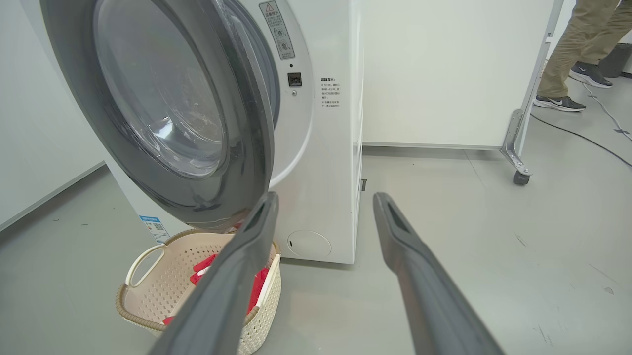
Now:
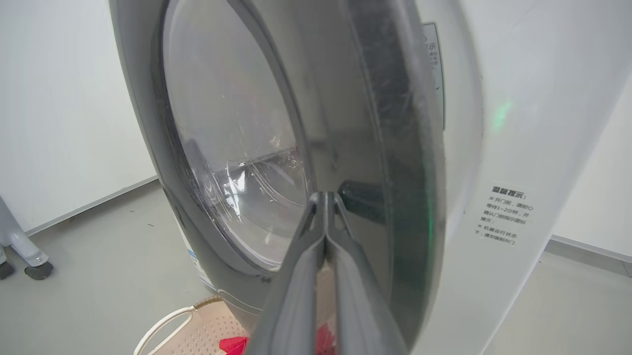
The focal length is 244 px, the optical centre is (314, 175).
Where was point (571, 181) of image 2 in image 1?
[347, 66]
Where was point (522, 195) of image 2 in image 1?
[333, 79]
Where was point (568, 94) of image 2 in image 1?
[332, 26]
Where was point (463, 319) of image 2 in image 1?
[336, 164]
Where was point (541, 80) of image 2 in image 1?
[321, 21]
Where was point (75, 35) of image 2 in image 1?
out of view
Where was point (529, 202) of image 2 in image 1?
[336, 82]
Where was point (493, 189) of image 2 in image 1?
[321, 80]
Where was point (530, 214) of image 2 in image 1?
[339, 88]
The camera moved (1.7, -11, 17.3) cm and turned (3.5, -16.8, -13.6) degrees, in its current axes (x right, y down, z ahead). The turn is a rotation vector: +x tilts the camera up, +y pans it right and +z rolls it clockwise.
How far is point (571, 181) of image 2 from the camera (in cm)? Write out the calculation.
Same point in image 1: (347, 66)
Lens distortion: too large to triangulate
Depth by eye ≈ 14.4 cm
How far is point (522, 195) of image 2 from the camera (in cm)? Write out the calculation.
Same point in image 1: (333, 79)
Lens distortion: too large to triangulate
Depth by eye ≈ 16.1 cm
